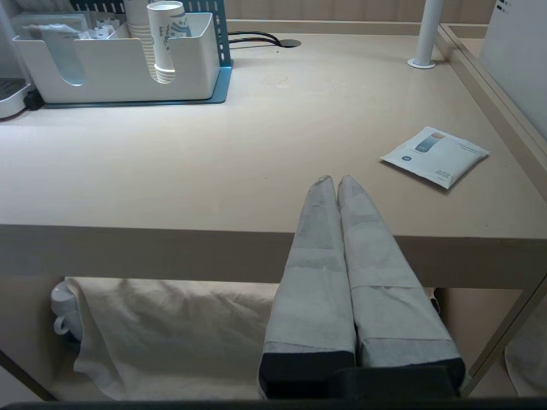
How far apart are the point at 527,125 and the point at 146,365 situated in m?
0.830

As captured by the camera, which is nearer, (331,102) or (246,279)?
(246,279)

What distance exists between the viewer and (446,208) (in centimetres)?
42.5

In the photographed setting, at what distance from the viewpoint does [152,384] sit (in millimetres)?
797

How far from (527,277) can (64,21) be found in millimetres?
743

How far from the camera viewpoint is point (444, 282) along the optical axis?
0.437m

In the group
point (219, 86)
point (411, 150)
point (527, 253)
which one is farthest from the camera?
point (219, 86)

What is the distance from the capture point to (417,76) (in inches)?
28.16

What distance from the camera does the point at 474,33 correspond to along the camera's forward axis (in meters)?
0.861

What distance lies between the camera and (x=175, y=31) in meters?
0.593

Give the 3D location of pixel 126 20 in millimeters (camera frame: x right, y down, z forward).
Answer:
(-242, -307, 651)

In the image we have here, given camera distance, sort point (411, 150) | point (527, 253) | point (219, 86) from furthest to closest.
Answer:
point (219, 86) > point (411, 150) > point (527, 253)

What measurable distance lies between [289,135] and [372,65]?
33.0cm

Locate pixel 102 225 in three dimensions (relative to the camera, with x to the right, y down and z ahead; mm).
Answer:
(-190, 23, 437)

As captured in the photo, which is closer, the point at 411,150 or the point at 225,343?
the point at 411,150

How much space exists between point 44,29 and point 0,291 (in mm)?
447

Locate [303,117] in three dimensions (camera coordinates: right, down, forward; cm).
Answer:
(4.9, -14.0, 60.4)

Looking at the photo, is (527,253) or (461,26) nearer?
(527,253)

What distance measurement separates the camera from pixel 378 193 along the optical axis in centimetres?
45.1

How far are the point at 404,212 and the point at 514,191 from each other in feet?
0.495

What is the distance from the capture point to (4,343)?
736mm

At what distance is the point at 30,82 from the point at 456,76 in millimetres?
759

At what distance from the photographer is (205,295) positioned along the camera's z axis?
0.746 metres
